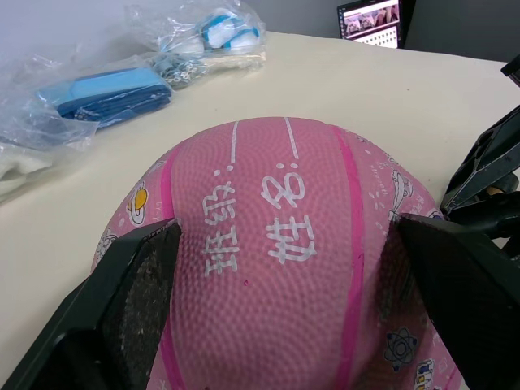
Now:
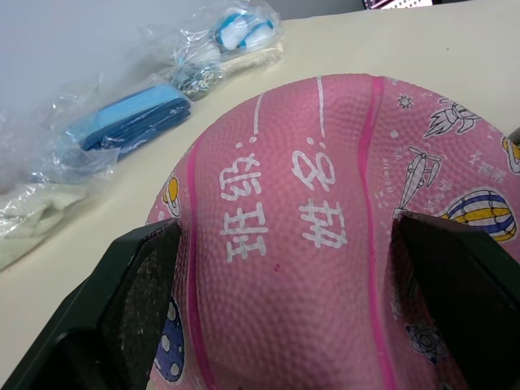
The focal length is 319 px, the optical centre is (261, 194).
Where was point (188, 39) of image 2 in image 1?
[175, 29]
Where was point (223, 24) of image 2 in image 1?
[212, 23]
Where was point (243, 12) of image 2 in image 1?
[233, 15]
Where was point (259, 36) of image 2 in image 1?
[244, 42]
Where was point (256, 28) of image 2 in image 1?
[242, 33]
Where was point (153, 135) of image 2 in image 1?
[130, 116]
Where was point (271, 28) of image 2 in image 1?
[257, 36]
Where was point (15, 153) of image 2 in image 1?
out of view
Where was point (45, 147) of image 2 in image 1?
[14, 107]
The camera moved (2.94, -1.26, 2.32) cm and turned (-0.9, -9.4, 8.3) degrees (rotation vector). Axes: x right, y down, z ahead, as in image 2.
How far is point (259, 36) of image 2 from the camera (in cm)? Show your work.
In image 1: (244, 42)
Lens distortion: small
Without the rotation = (244, 42) rotated by (0.9, 9.4, -8.3) degrees = (274, 36)
Parallax in x = 274 - 259 = 15 px
Pixels from centre = 274 - 261 = 13 px
Depth = (focal length · move right - pixels from centre · move ahead) / parallax = (319 · 2.94 - 13 · 2.32) / 15 = (937.86 - 30.16) / 15 = 907.7 / 15 = 60.5 cm
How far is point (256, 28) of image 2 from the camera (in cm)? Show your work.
In image 1: (242, 33)
Lens distortion: small
Without the rotation = (242, 33) rotated by (0.9, 9.4, -8.3) degrees = (271, 28)
Parallax in x = 271 - 256 = 15 px
Pixels from centre = 271 - 261 = 10 px
Depth = (focal length · move right - pixels from centre · move ahead) / parallax = (319 · 2.94 - 10 · 2.32) / 15 = (937.86 - 23.2) / 15 = 914.66 / 15 = 61.0 cm
